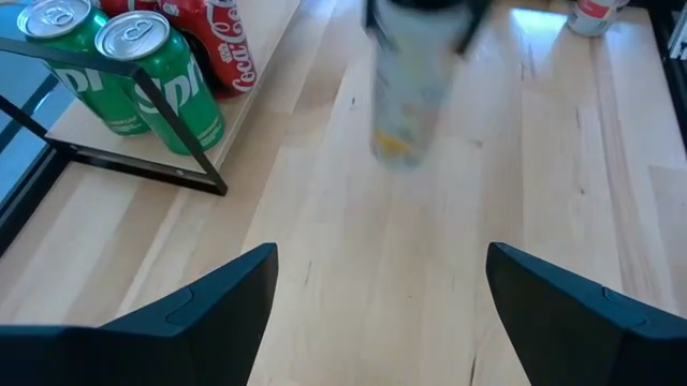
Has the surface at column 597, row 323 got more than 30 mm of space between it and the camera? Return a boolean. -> true
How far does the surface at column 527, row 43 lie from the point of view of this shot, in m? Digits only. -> 0.492
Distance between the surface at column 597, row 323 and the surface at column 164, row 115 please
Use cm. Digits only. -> 28.8
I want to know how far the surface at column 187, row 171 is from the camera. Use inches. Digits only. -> 13.8
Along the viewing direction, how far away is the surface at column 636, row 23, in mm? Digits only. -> 509
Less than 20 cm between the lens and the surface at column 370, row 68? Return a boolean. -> false
